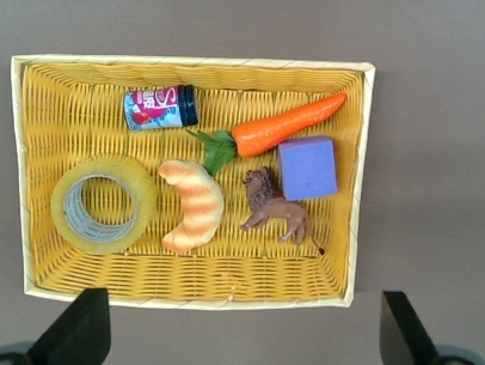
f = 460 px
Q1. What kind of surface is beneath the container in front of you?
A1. A plain grey surface

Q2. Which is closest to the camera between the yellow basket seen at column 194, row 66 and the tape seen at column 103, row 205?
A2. The yellow basket

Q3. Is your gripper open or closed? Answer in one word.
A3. Open

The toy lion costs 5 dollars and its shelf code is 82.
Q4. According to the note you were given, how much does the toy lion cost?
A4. The toy lion costs 5 dollars.

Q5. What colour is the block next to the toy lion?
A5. Purple

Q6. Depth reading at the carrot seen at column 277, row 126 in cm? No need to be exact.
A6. 53 cm

